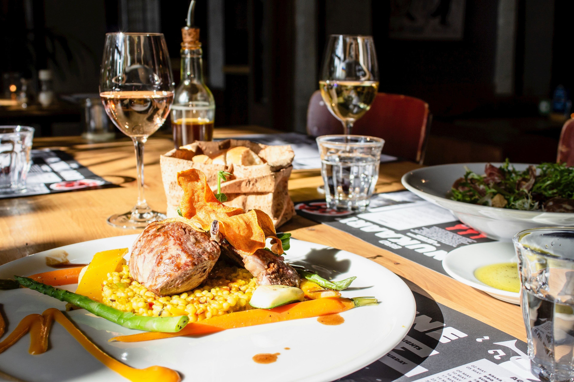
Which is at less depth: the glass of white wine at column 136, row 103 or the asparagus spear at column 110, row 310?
the asparagus spear

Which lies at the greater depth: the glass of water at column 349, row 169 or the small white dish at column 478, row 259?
the glass of water

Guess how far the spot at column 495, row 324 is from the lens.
64.2 cm

